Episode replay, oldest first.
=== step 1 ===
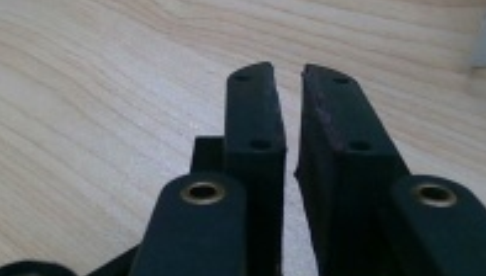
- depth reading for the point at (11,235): 5.4 inches
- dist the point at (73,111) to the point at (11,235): 1.6 inches
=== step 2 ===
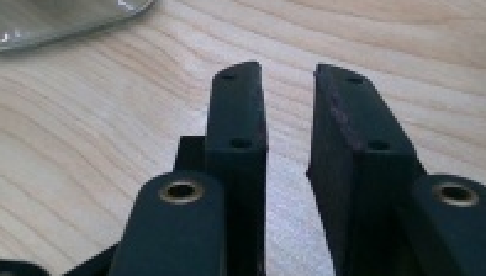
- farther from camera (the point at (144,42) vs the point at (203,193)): the point at (144,42)
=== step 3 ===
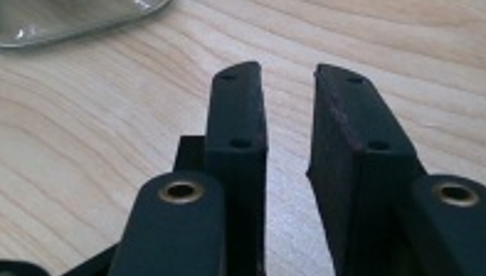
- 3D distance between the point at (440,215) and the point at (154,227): 1.4 inches
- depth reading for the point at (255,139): 3.1 inches
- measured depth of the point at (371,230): 3.1 inches
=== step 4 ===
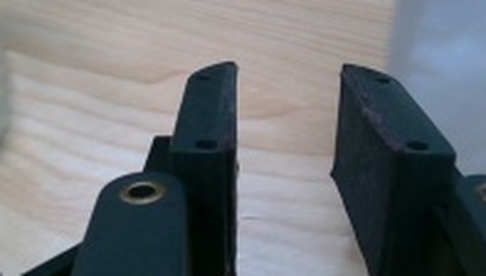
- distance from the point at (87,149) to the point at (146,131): 0.9 inches
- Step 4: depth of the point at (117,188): 2.9 inches
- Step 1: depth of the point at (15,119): 6.3 inches
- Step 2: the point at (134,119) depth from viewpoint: 6.4 inches
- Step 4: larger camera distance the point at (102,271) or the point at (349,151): the point at (349,151)
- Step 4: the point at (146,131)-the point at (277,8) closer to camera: the point at (146,131)
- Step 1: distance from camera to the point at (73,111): 6.3 inches
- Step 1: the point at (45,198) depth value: 5.6 inches
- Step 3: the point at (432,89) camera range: 6.5 inches
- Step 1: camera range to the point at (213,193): 2.8 inches
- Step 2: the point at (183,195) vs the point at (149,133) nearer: the point at (183,195)
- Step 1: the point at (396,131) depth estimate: 6.1 inches
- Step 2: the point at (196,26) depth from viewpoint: 7.3 inches
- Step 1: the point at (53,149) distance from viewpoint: 6.0 inches
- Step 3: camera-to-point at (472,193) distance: 2.8 inches
